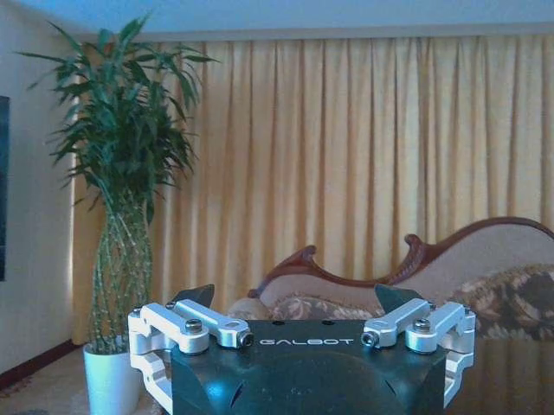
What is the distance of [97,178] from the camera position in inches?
71.03

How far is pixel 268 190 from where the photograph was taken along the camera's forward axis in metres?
2.467

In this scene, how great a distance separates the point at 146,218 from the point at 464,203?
2122mm

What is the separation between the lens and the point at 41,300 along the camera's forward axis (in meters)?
2.291

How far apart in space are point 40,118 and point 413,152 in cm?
252.6

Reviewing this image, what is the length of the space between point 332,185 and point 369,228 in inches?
15.66

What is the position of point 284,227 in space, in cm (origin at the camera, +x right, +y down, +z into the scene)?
(4.2, 11.8, 245.1)

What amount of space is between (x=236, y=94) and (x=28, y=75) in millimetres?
1331

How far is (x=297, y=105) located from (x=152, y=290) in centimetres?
171.4

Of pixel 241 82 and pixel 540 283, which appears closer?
pixel 540 283

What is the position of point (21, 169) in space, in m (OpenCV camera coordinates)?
(-1.616, -0.267, 2.118)

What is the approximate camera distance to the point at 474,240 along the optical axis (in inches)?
71.13

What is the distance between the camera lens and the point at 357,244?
240.0 centimetres

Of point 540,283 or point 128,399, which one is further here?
point 128,399

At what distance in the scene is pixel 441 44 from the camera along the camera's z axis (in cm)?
240.0

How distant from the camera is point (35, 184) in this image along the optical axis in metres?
2.230

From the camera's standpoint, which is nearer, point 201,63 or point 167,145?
point 167,145

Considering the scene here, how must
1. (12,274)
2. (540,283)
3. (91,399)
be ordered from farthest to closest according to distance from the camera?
(12,274)
(91,399)
(540,283)

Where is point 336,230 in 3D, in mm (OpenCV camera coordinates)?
(408, 134, 2408)

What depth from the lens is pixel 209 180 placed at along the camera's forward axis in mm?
2501

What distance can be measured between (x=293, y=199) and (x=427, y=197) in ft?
3.048

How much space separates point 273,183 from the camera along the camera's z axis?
2.464 m

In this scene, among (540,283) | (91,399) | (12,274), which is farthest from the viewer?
(12,274)
